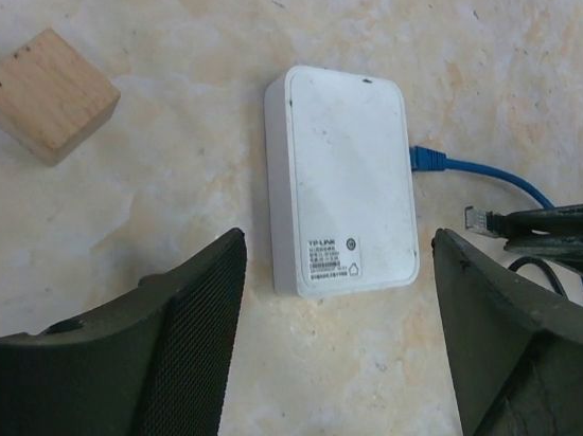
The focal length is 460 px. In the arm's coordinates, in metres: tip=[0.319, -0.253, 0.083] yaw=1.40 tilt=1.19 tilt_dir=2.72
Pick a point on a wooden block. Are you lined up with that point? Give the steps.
Wooden block: at (47, 96)
Spot straight below the gripper: (259, 256)
Offset right in the image: about -0.089 m
Offset up in the image: about 0.043 m
Image right, in the arm's axes = (cos(yaw), sin(yaw)) = (cos(1.40), sin(1.40)) = (0.170, 0.985)
Image up, in the arm's axes = (-sin(yaw), cos(yaw)) = (-0.985, 0.170)
Move = offset right * image right + offset up * image up = -0.089 * (0.170, 0.985) + 0.043 * (-0.985, 0.170) = (-0.057, -0.080) m
Goal = tip + move = (0.319, -0.253) + (-0.057, -0.080) = (0.262, -0.333) m
Length of the move = sqrt((-0.057)^2 + (-0.080)^2) = 0.098 m
Lined up (within 0.02 m)? 0.098 >= 0.02, so no
